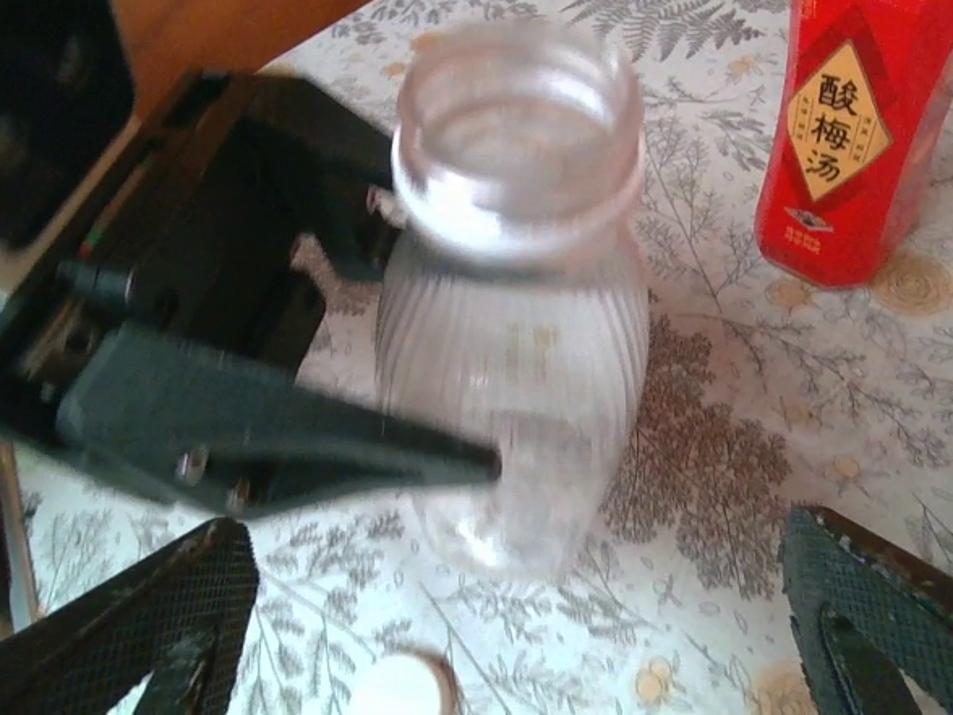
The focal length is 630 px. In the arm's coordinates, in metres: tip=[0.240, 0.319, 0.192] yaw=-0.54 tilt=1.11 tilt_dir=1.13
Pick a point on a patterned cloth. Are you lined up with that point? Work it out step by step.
Patterned cloth: at (867, 402)
Spot straight below the gripper: (620, 689)
Offset right in the picture: about 0.122 m
Offset up in the picture: about 0.107 m
Picture right, in the arm's axes = (cos(yaw), sin(yaw)) = (cos(-0.54), sin(-0.54)) = (0.858, -0.514)
Picture up, in the arm's axes = (-sin(yaw), cos(yaw)) = (0.514, 0.858)
Move = offset right * picture right + offset up * picture up = 0.122 * (0.858, -0.514) + 0.107 * (0.514, 0.858) = (0.160, 0.029) m
Goal = tip + move = (0.240, 0.319) + (0.160, 0.029) = (0.400, 0.348) m
Length of the move = sqrt(0.160^2 + 0.029^2) = 0.163 m
Lined up (within 0.02 m)? 0.163 >= 0.02, so no
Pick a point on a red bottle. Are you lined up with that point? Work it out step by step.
Red bottle: at (888, 13)
Spot straight below the gripper: (620, 689)
Offset right in the picture: about 0.116 m
Offset up in the picture: about 0.165 m
Picture right, in the arm's axes = (cos(yaw), sin(yaw)) = (cos(-0.54), sin(-0.54)) = (0.858, -0.514)
Picture up, in the arm's axes = (-sin(yaw), cos(yaw)) = (0.514, 0.858)
Move = offset right * picture right + offset up * picture up = 0.116 * (0.858, -0.514) + 0.165 * (0.514, 0.858) = (0.184, 0.082) m
Goal = tip + move = (0.240, 0.319) + (0.184, 0.082) = (0.424, 0.401) m
Length of the move = sqrt(0.184^2 + 0.082^2) = 0.201 m
Lined up (within 0.02 m)? 0.201 >= 0.02, so no
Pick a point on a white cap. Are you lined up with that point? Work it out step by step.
White cap: at (407, 683)
Spot straight below the gripper: (620, 689)
Offset right in the picture: about -0.085 m
Offset up in the picture: about 0.005 m
Picture right, in the arm's axes = (cos(yaw), sin(yaw)) = (cos(-0.54), sin(-0.54)) = (0.858, -0.514)
Picture up, in the arm's axes = (-sin(yaw), cos(yaw)) = (0.514, 0.858)
Move = offset right * picture right + offset up * picture up = -0.085 * (0.858, -0.514) + 0.005 * (0.514, 0.858) = (-0.070, 0.048) m
Goal = tip + move = (0.240, 0.319) + (-0.070, 0.048) = (0.170, 0.367) m
Length of the move = sqrt((-0.070)^2 + 0.048^2) = 0.085 m
Lined up (within 0.02 m)? 0.085 >= 0.02, so no
